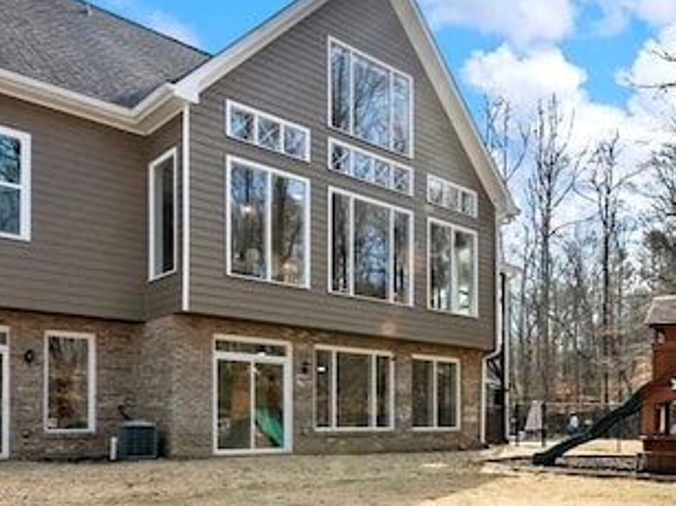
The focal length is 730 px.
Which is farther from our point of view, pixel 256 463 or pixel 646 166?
pixel 646 166

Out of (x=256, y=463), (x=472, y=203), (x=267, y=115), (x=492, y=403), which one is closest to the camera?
(x=256, y=463)

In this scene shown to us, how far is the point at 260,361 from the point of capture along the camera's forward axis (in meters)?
13.5

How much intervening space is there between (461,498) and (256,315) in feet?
21.1

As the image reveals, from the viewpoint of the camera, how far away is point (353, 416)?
591 inches

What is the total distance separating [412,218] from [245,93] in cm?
483

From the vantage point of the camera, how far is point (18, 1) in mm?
14740

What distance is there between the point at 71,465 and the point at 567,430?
19.0 meters

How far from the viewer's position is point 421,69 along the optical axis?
57.5 ft

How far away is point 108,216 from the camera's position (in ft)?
42.4

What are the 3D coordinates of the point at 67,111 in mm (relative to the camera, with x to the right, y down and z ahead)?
(-4443, -2287, 12588)

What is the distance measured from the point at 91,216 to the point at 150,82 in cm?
360

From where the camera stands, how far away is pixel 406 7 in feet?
55.6

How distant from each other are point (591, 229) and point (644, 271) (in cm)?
287

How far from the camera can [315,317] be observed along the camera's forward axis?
13965mm

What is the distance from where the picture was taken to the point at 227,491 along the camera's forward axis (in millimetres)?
7616

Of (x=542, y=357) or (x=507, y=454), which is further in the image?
(x=542, y=357)

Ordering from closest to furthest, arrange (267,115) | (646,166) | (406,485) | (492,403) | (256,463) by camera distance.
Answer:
(406,485)
(256,463)
(267,115)
(492,403)
(646,166)

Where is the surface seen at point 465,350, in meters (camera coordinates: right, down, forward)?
(3.15, 2.44, 17.73)

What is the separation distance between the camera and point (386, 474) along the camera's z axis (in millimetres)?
9847

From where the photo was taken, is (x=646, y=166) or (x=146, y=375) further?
(x=646, y=166)

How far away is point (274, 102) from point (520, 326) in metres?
22.0

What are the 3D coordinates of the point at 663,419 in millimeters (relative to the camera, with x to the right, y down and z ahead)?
(5418, 2768, 11732)
